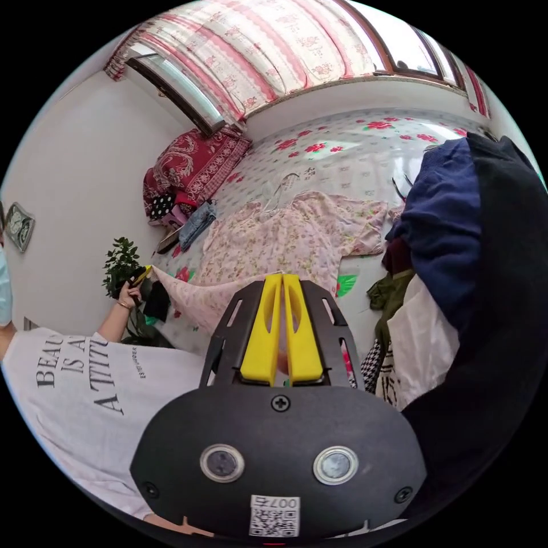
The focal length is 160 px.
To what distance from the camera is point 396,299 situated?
0.829 feet

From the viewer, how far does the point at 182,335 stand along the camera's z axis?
2.154 feet

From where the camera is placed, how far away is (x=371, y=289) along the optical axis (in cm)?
36.1

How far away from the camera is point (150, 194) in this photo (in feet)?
3.863

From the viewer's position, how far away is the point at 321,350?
2.57 inches

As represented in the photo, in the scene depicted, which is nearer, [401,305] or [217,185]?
[401,305]

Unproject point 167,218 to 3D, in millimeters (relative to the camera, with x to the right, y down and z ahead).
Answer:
(-919, -522, 1145)

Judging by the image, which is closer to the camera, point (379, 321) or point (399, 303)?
point (399, 303)

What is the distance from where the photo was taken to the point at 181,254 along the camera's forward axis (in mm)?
1036

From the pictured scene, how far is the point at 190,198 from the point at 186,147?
1.754 ft

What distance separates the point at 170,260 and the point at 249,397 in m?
1.340

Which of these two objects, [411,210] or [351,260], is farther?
[351,260]

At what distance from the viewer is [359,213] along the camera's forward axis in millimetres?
485

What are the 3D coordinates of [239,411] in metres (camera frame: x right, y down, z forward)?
(-0.011, 0.043, 0.041)

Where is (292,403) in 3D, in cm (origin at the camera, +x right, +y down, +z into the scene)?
(0.6, 4.1, 4.3)

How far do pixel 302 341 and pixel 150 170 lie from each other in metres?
1.959

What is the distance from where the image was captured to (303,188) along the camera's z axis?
0.696 meters

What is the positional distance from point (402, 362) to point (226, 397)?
22.9 centimetres

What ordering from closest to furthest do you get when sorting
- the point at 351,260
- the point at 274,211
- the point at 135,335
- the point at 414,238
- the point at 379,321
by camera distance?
the point at 414,238 < the point at 379,321 < the point at 351,260 < the point at 274,211 < the point at 135,335

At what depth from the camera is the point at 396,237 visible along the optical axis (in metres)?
0.298

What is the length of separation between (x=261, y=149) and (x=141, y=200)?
1.325m

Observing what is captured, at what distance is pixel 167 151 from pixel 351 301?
5.838 feet

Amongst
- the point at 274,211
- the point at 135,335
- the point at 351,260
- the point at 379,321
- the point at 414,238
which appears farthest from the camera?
the point at 135,335
